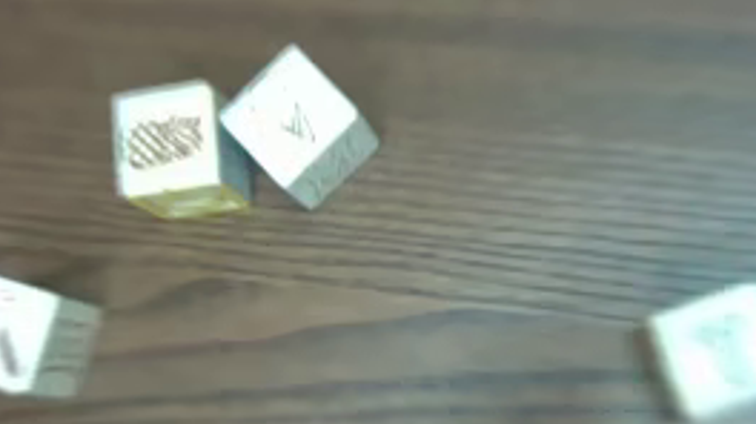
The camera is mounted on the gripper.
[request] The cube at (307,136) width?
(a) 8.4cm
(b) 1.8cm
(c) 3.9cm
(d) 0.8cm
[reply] (c)
